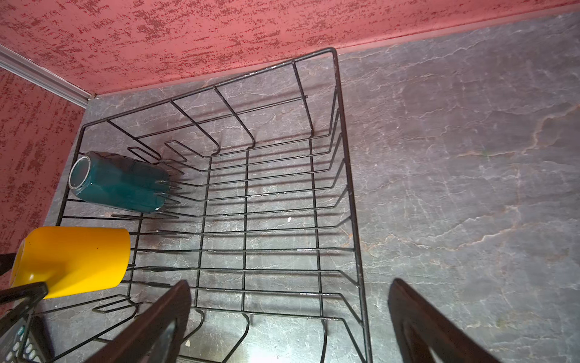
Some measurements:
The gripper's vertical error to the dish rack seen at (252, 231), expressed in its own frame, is 12.2 cm down.
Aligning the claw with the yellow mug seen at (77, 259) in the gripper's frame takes 26.2 cm to the left and 11.0 cm down.
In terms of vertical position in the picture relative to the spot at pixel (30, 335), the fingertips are further up.
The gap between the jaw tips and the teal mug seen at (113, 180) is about 32.6 cm.
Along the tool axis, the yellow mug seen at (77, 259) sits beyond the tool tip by 11.9 cm.
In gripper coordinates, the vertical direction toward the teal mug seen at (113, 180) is down.
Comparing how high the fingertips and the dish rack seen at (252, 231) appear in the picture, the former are lower.
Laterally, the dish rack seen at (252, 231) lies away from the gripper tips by 5.4 cm to the left.
